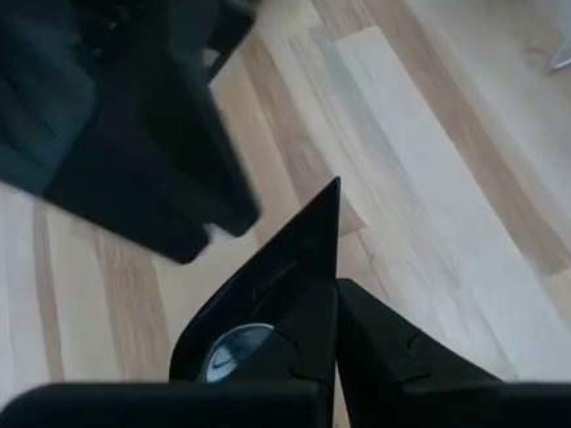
how far away is the surface at column 455, row 49 from the camera in this shot
A rough figure will do. Don't use digits. Answer: Three hundred seventy-one millimetres.
The surface at column 469, row 310 or the surface at column 440, row 145: which one is farther away from the camera? Answer: The surface at column 440, row 145.
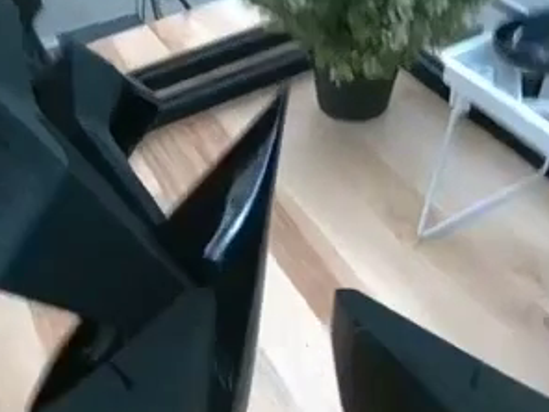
how far away is the surface at column 190, row 375 from the camera in this shot
A rough figure will do. Don't use digits. Answer: Seventy-three millimetres.
The surface at column 420, row 386 or the surface at column 36, row 216: which one is farther away from the camera? Answer: The surface at column 36, row 216.
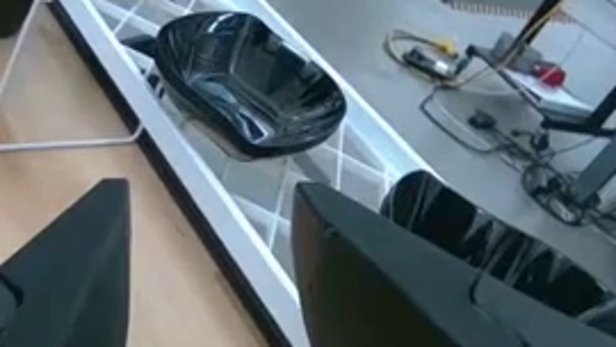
how far away is the surface at column 475, row 186 from the camera in this shot
A rough figure will do. Don't use digits. Answer: Two thousand seven hundred seventy-four millimetres.
The surface at column 555, row 215 or the surface at column 240, row 44: which one is farther away from the camera? Answer: The surface at column 555, row 215.
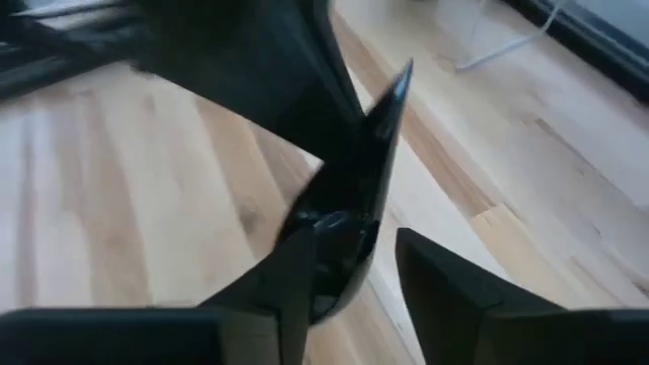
how far away is the surface at column 264, row 220 from the camera in this shot
A rough figure will do. Don't use digits. Answer: Two hundred eighty-eight millimetres.
The surface at column 280, row 38 or the surface at column 102, row 175: which one is farther away from the camera? Answer: The surface at column 102, row 175.
